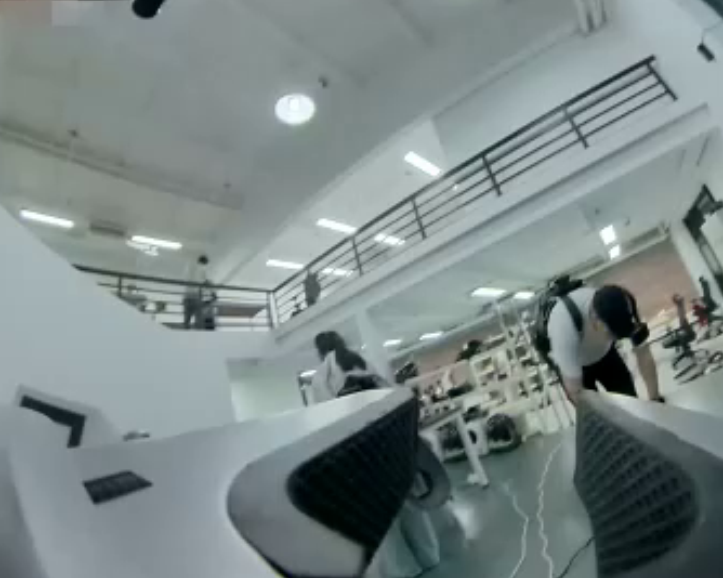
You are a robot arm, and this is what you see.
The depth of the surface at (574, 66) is 3.12 metres.
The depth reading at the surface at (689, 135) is 2.02 metres.
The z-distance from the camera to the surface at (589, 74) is 2.97 metres.
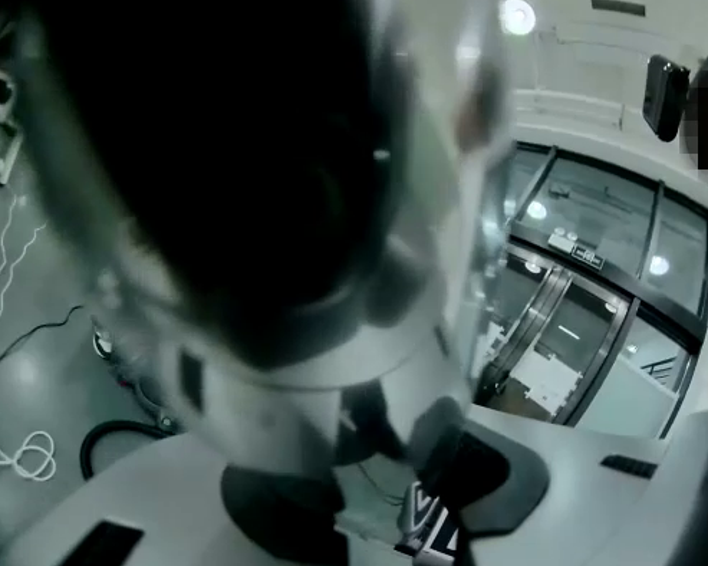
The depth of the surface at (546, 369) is 1.50 metres.
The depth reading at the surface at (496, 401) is 1.67 metres.
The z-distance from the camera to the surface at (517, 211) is 2.32 metres.
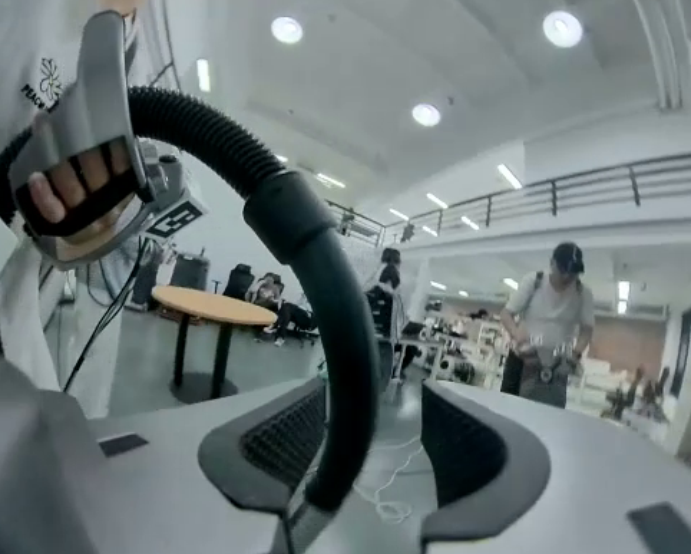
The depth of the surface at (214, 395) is 1.48 metres.
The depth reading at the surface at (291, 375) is 2.50 metres.
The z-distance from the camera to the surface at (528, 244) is 2.66 metres.
